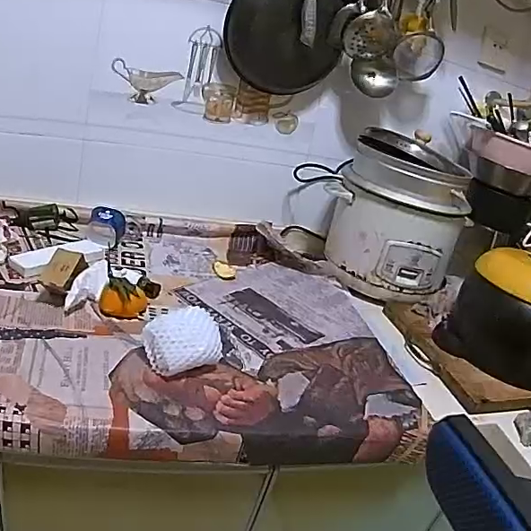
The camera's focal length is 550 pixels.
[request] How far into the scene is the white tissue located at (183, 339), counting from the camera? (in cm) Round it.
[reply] Roughly 65 centimeters.
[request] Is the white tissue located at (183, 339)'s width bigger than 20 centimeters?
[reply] No
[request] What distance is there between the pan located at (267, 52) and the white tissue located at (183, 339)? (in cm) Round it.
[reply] Looks like 53 centimeters.
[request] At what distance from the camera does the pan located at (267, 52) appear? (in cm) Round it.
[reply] It's about 89 centimeters away.
